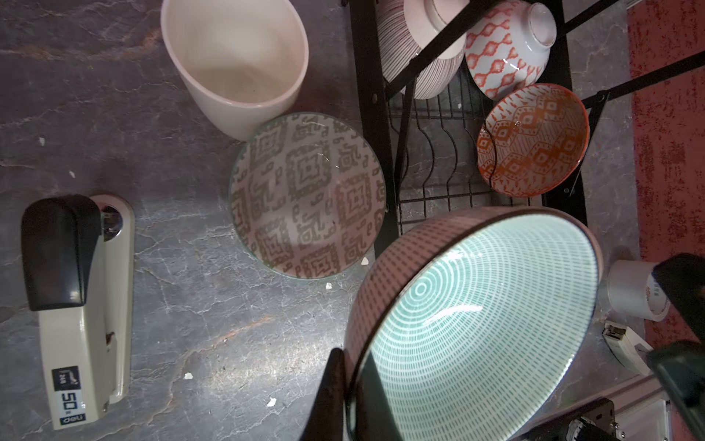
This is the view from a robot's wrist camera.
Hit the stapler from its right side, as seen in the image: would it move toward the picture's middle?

No.

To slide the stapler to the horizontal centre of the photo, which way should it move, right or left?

Right.

